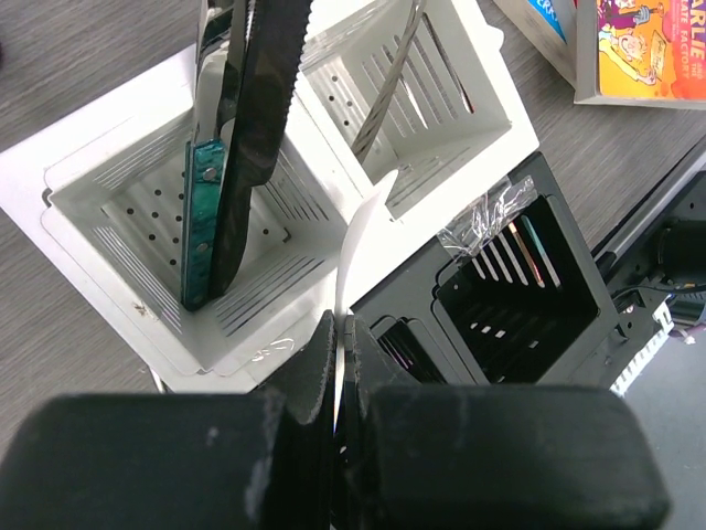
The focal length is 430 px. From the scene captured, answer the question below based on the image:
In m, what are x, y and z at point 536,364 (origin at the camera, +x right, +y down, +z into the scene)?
(0.094, 0.050, 0.223)

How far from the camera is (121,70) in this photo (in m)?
0.24

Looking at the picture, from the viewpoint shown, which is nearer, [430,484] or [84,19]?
[430,484]

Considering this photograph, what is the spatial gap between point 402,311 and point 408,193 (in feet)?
0.18

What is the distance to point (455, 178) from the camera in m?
0.18

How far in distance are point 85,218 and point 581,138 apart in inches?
15.52

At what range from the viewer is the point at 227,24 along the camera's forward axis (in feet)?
0.43

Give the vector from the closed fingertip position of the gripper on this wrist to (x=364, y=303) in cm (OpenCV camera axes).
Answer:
(0.8, -0.4, 2.3)

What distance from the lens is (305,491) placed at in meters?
0.06

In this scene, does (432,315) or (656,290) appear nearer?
(432,315)

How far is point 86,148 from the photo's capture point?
12.9 centimetres

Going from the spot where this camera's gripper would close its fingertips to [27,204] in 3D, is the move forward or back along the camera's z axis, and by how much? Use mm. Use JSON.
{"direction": "back", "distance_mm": 25}

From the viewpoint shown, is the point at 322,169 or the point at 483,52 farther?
the point at 483,52

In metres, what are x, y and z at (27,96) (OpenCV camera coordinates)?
(-0.173, -0.090, 0.227)

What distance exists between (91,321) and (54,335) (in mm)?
19

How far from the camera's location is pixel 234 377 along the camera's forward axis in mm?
154

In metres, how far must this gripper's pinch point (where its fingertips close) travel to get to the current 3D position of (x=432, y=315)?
0.05

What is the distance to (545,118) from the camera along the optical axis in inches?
14.50

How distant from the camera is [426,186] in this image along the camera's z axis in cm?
19.1

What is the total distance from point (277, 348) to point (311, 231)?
7.5 cm

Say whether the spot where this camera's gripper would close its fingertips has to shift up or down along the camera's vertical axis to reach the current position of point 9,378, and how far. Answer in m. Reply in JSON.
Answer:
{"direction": "down", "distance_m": 0.042}

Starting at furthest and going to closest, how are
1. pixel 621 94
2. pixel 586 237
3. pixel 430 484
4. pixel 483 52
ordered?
1. pixel 586 237
2. pixel 621 94
3. pixel 483 52
4. pixel 430 484

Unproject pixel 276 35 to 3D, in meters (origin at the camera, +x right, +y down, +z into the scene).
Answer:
(-0.023, -0.069, 0.128)

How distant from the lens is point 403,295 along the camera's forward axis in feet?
0.59

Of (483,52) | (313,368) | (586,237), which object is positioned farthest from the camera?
(586,237)

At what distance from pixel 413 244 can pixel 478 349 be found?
0.11 metres

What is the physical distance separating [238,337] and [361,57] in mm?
176
